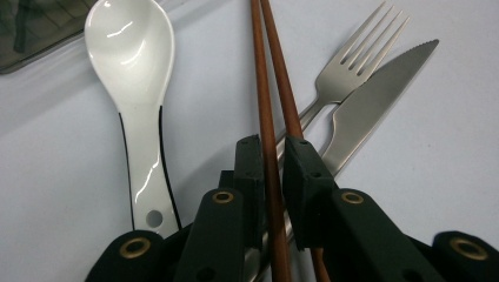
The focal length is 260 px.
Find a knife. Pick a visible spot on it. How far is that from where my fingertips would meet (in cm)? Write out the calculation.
Where the fingertips would meet: pixel (272, 155), depth ≈ 11.2 cm
Knife: pixel (358, 114), depth ≈ 13.4 cm
Ahead = object depth − fingertip depth = 13.4 − 11.2 = 2.2 cm
Right of the fingertips ≈ 4.7 cm
Down from the fingertips ≈ -2.0 cm
Total distance = √(ahead² + right² + down²) = √(2.2² + 4.7² + (-2.0)²) = 5.6 cm
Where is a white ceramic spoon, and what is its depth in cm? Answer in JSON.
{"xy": [128, 31], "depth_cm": 13.0}
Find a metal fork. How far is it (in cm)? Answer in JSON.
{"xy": [348, 69], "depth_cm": 14.8}
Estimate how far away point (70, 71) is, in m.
0.13
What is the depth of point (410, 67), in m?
0.15
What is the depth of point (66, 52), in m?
0.14
